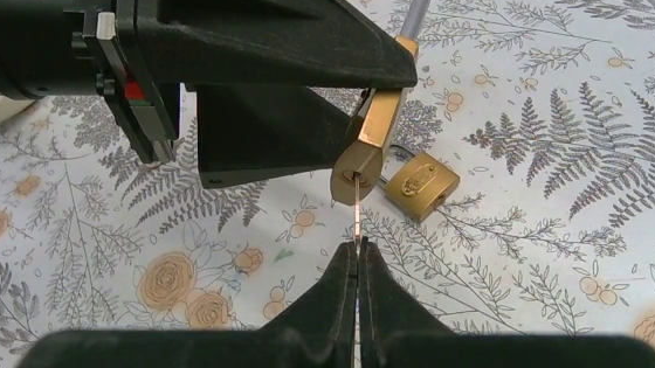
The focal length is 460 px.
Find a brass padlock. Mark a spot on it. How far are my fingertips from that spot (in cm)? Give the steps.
Where the fingertips would meet: pixel (358, 254), depth ≈ 14.9 cm
Brass padlock: pixel (423, 184), depth ≈ 27.6 cm
Forward = object depth - fingertip depth = 27.6 - 14.9 = 12.7 cm
Right of the fingertips ≈ 3.8 cm
Down from the fingertips ≈ -2.6 cm
Distance = √(forward² + right² + down²) = √(12.7² + 3.8² + (-2.6)²) = 13.5 cm
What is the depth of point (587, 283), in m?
0.240
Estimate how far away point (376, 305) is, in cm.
9.3
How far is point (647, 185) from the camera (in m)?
0.259
